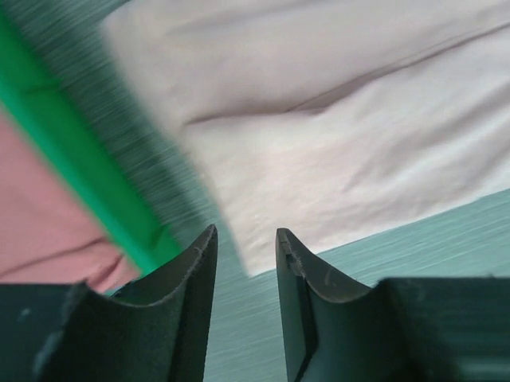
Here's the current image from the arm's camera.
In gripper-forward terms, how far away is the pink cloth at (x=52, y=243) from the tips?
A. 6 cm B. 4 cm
B. 4 cm

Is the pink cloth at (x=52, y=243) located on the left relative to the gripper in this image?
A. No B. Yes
B. Yes

